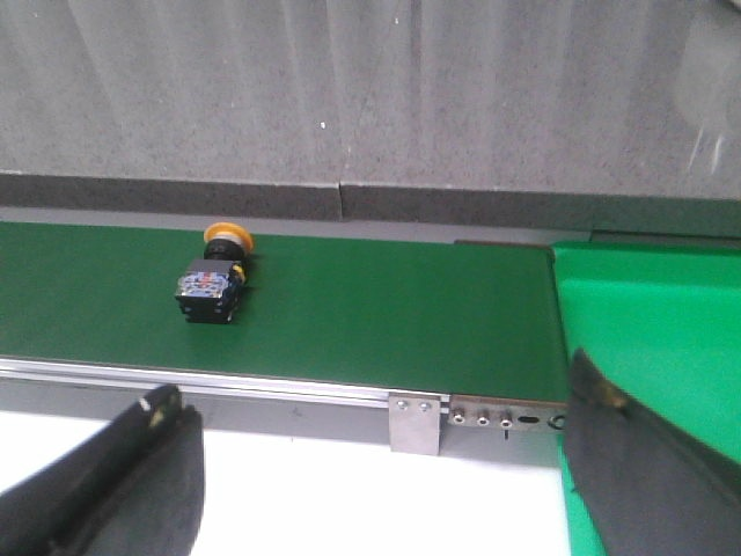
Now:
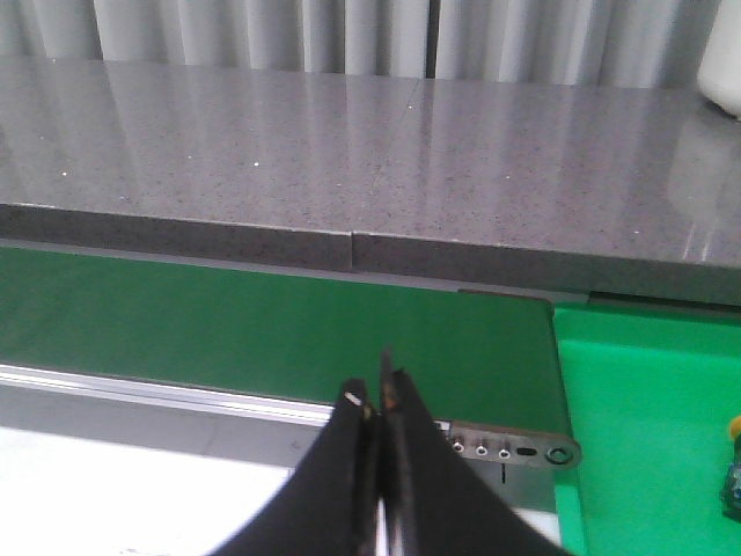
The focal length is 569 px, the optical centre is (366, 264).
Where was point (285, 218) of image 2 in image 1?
[267, 170]
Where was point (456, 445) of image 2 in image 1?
[457, 417]
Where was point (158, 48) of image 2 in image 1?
out of view
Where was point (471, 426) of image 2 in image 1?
[472, 399]
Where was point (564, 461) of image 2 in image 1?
[566, 426]
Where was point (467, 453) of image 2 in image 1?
[468, 423]
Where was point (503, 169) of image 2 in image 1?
[498, 94]
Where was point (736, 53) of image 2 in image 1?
out of view
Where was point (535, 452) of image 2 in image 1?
[537, 419]
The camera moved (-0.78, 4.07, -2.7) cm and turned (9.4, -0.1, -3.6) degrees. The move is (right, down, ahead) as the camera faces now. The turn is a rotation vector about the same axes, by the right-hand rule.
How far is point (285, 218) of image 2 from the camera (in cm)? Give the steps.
Same point in image 1: (267, 170)
Lens distortion: small
With the camera's turn undone = (267, 170) rotated by (-9.4, 0.1, 3.6) degrees = (273, 258)
Disparity in y = 258 - 218 = 40 px
Pixels from centre = 258 - 264 = -6 px
Depth = (focal length * move down - pixels from centre * move ahead) / disparity = (569 * 4.07 - (-6) * (-2.7)) / 40 = (2315.83 - 16.2) / 40 = 2299.63 / 40 = 57.5 cm
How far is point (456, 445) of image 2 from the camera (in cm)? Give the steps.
Same point in image 1: (457, 417)
Lens distortion: small
With the camera's turn undone = (457, 417) rotated by (-9.4, 0.1, 3.6) degrees = (450, 529)
Disparity in y = 529 - 445 = 84 px
Pixels from centre = 529 - 264 = 265 px
Depth = (focal length * move down - pixels from centre * move ahead) / disparity = (569 * 4.07 - 265 * (-2.7)) / 84 = (2315.83 - (-715.5)) / 84 = 3031.33 / 84 = 36.1 cm
